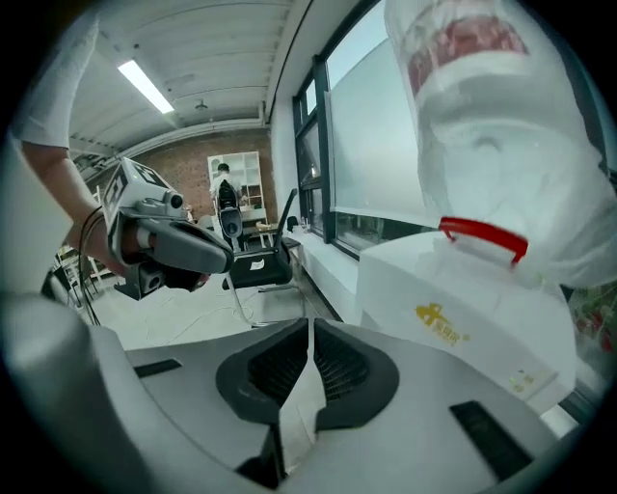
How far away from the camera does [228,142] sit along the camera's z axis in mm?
2426

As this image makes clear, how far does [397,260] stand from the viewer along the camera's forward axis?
0.174 m

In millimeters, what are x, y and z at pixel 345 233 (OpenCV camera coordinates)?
(369, -144, 1520)

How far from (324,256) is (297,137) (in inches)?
74.35

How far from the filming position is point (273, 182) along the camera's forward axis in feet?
9.791

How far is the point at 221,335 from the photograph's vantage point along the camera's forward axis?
3.122ft

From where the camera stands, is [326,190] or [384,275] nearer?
[384,275]

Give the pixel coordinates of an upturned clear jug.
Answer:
(492, 124)

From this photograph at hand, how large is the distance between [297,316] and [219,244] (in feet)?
3.852

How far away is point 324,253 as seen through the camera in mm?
1441

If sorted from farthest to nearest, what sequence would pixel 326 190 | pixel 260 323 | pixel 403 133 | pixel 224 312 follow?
pixel 326 190 > pixel 224 312 > pixel 260 323 > pixel 403 133

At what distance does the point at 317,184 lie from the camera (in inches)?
66.92

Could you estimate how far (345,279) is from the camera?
1001 millimetres

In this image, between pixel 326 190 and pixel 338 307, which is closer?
pixel 338 307

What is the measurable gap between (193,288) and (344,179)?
1371 millimetres

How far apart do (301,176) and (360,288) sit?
7.478ft

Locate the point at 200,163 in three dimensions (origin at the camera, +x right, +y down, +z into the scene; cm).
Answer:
(-232.8, -176.2, 236.2)

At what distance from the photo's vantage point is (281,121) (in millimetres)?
1868
